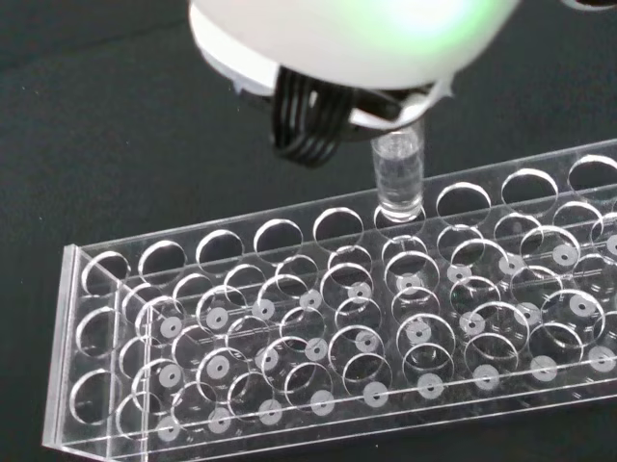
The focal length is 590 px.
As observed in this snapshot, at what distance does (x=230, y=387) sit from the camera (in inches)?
10.63

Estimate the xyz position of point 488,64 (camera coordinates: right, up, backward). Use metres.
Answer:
(0.100, 0.094, -0.334)

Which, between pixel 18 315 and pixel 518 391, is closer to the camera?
pixel 518 391

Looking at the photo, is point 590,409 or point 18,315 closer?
point 590,409

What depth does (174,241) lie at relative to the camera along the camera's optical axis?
249 mm

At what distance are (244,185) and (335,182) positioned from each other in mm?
51

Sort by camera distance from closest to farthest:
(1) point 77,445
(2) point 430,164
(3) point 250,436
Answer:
(1) point 77,445 → (3) point 250,436 → (2) point 430,164

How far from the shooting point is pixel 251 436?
0.261 meters

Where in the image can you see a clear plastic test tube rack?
(337,328)

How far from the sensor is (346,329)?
0.889ft

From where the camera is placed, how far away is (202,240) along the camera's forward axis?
24.8 centimetres

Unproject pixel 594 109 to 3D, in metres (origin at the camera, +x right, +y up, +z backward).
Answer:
(0.147, 0.064, -0.309)

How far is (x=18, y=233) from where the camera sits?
34.0 cm

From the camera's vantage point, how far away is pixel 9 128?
1.248ft

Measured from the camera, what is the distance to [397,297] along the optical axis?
0.892 ft

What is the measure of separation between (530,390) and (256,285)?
5.10 inches

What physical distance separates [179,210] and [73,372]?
126mm

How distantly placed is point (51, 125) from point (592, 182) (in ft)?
1.032
